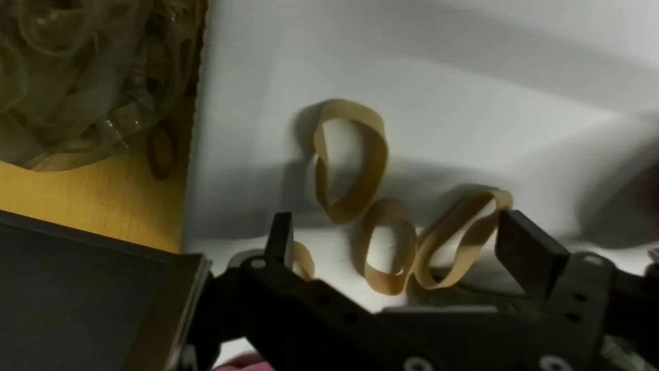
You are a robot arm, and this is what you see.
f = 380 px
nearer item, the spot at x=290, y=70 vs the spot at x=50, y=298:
the spot at x=290, y=70
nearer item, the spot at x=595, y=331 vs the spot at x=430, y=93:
the spot at x=595, y=331
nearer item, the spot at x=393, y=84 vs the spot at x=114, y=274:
the spot at x=393, y=84
